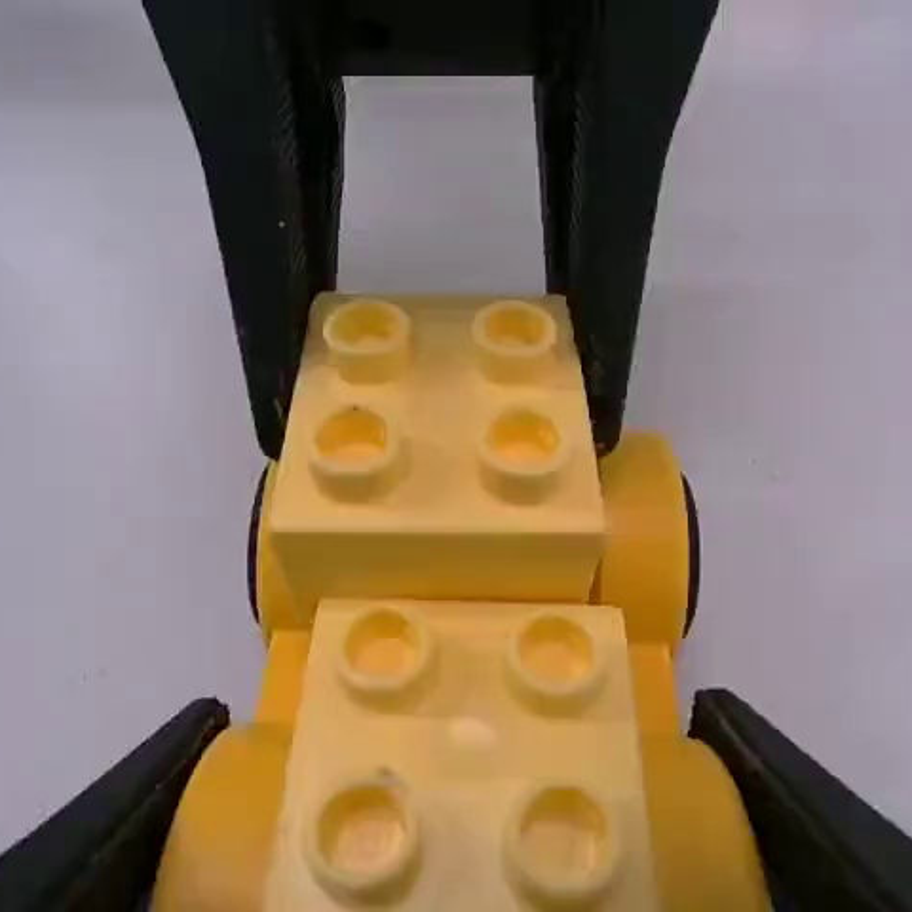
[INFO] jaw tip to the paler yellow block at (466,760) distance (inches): 1.2
